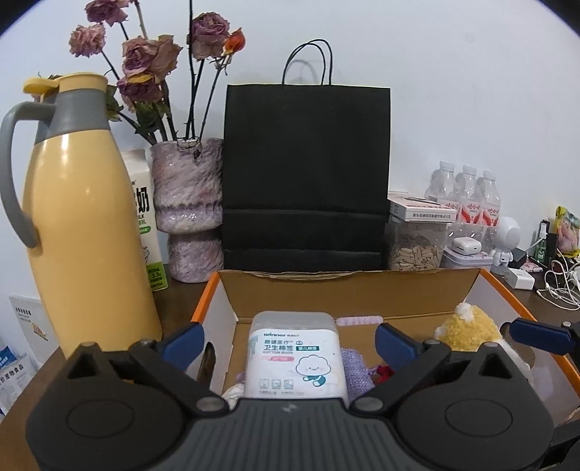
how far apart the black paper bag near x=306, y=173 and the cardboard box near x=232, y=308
219 millimetres or so.
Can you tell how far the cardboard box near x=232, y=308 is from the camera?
298 millimetres, roughly.
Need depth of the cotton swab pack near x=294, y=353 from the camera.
About 163 millimetres from the camera.
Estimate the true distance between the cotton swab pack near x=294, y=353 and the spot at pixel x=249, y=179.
Roughly 293 millimetres.
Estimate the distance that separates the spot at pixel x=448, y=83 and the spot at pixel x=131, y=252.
Approximately 629 millimetres.
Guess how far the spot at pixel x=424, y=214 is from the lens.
About 351 millimetres from the camera.
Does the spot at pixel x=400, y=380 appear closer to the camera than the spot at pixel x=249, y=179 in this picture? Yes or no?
Yes.
